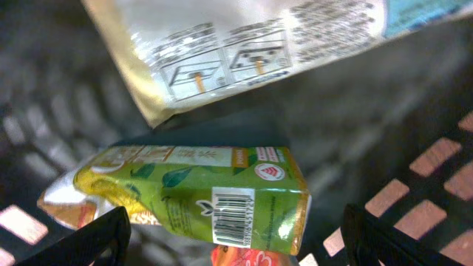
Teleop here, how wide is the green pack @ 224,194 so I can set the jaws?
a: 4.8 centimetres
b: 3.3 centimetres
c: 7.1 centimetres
a
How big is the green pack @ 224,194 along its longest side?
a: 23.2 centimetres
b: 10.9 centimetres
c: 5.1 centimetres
b
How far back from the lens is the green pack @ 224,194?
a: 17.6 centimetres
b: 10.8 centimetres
b
